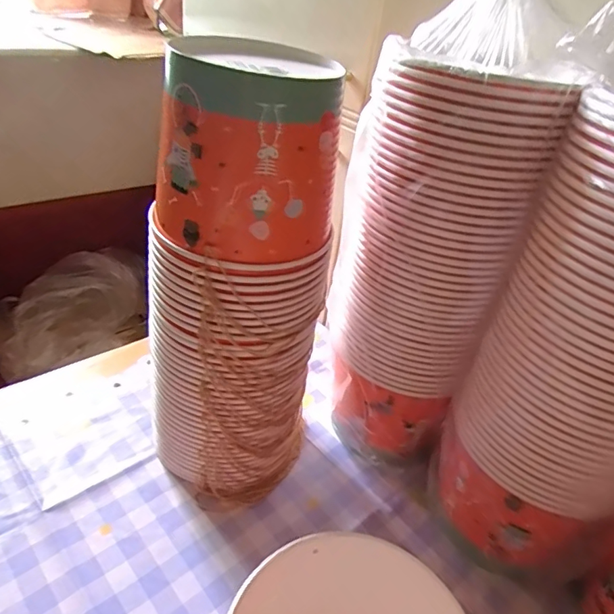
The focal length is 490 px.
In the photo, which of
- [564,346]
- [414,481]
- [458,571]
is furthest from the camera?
[414,481]

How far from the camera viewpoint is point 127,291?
99.1 centimetres

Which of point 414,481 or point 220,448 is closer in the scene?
point 220,448

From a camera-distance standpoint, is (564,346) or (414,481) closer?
(564,346)

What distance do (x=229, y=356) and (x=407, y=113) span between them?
0.800 ft

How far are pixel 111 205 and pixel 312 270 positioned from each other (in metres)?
0.715

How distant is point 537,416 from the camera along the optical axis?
38.0 centimetres

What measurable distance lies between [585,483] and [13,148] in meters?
1.026

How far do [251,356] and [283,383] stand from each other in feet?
0.206

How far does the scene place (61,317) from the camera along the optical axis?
2.939 feet

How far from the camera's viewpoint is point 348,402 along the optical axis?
545 mm

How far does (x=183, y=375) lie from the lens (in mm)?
441

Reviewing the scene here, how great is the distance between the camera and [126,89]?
3.173 feet

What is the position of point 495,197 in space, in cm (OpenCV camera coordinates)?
(14.8, -8.6, 38.3)

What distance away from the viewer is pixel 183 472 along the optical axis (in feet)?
1.693

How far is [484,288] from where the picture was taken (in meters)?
0.430

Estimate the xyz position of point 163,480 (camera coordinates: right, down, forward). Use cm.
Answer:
(-15.3, 18.6, 52.4)

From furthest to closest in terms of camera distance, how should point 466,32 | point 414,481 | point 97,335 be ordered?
point 97,335
point 414,481
point 466,32

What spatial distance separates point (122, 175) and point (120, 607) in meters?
0.979

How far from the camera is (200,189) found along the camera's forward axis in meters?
0.354

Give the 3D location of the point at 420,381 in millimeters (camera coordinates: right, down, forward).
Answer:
(114, 75, 492)

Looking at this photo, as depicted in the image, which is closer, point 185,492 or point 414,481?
point 185,492

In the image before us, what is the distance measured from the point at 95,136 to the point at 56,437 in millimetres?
694
